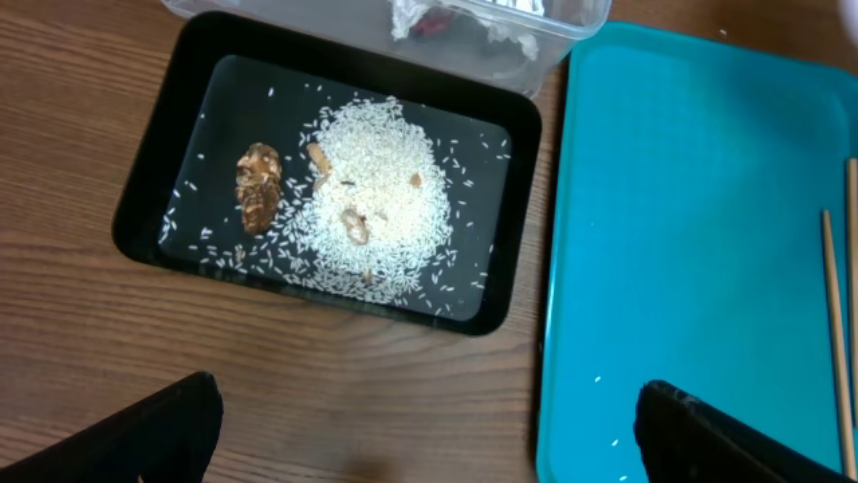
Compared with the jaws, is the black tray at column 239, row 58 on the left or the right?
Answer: left
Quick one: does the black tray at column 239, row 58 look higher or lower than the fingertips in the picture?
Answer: higher
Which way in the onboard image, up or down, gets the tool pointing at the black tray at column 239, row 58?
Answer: up
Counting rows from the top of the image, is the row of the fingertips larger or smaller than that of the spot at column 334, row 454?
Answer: smaller
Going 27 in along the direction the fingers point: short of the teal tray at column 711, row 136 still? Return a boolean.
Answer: false
